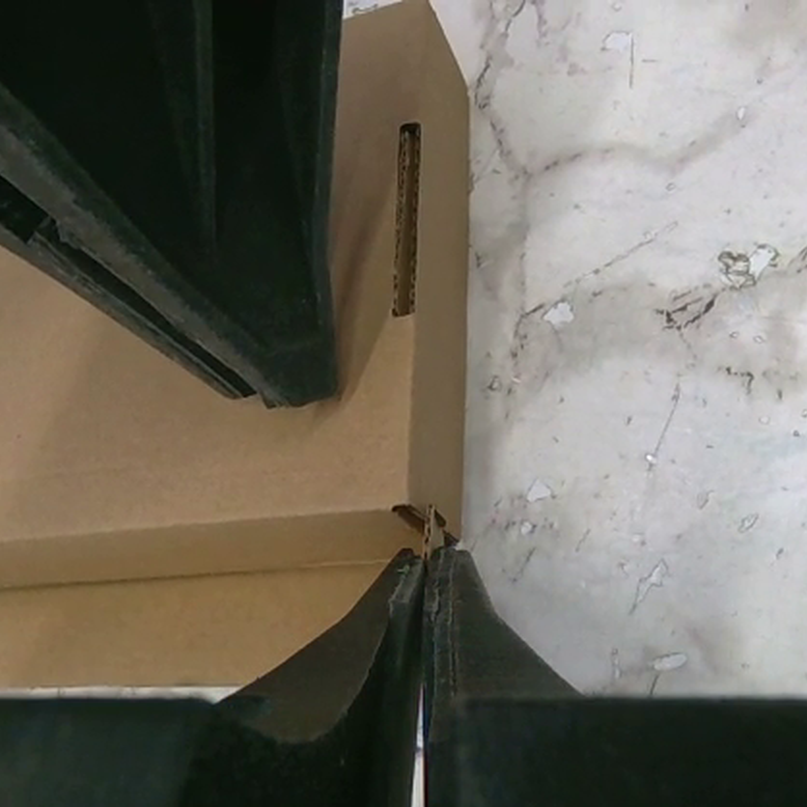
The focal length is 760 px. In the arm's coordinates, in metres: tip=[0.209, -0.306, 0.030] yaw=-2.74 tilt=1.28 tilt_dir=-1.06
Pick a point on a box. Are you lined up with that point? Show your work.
Box: at (70, 516)
Where the gripper would land if it went straight down: (459, 588)
Error right in the picture ~ -0.075 m
Error up in the picture ~ 0.013 m
Picture right, in the arm's axes = (cos(yaw), sin(yaw)) = (cos(-2.74), sin(-2.74)) = (-0.920, -0.391)
Picture up, in the arm's axes = (-sin(yaw), cos(yaw)) = (0.391, -0.920)
Move = error right * picture right + error up * picture up = -0.075 * (-0.920, -0.391) + 0.013 * (0.391, -0.920) = (0.074, 0.017) m
New position = tip + move = (0.209, -0.306) + (0.074, 0.017) = (0.283, -0.289) m
Length of the move = sqrt(0.074**2 + 0.017**2) = 0.076 m
Lined up (within 0.02 m)? 0.076 >= 0.02, so no
